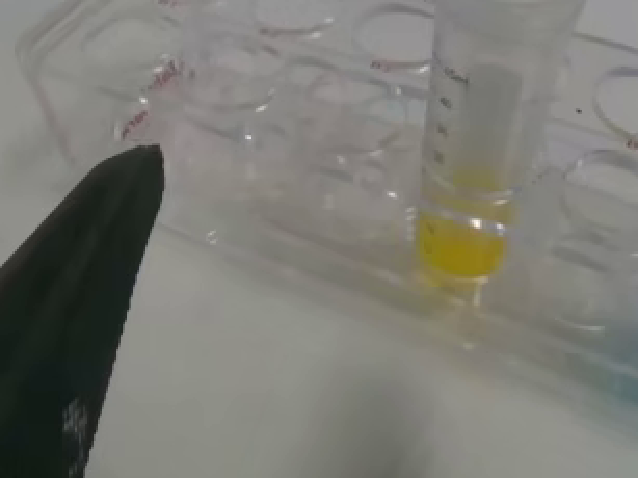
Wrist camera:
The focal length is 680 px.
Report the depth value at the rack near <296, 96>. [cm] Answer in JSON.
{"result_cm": 28}
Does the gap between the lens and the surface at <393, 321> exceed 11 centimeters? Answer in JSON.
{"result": true}
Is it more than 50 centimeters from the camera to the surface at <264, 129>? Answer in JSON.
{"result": false}
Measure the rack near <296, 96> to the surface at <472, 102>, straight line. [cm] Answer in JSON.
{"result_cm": 14}
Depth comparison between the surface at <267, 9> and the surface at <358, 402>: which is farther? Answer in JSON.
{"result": "surface at <267, 9>"}
